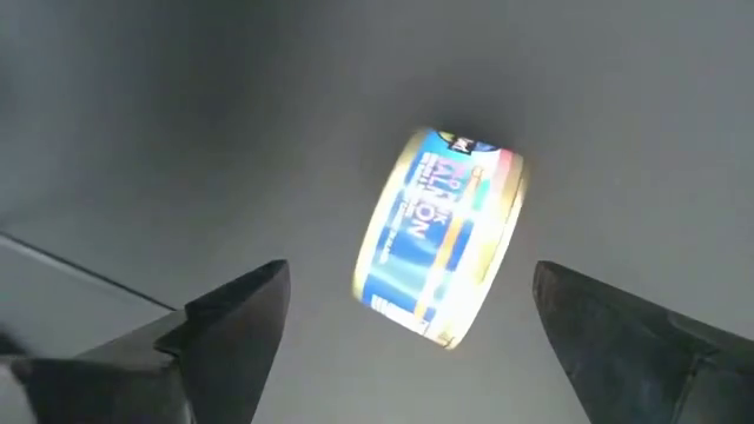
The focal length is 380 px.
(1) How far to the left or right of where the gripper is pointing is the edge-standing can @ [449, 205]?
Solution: 0.5 inches to the right
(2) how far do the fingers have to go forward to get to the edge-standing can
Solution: 0.9 inches
